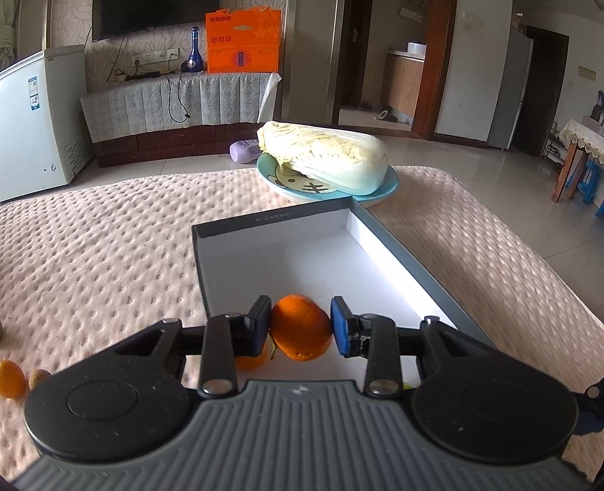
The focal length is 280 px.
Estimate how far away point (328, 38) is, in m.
1.632
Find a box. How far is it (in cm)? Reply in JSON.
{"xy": [244, 40], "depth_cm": 123.2}
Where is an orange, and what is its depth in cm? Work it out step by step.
Pixel: (301, 328)
Opposite edges: (279, 348), (320, 308)
Apparent span = sqrt((320 - 279)**2 + (348 - 308)**2) = 57 px
True span ~ 2.9 cm
Distance = focal length * true span / apparent span = 280 * 2.9 / 57 = 14.2 cm
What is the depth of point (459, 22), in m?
1.609
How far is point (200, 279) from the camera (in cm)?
19.9
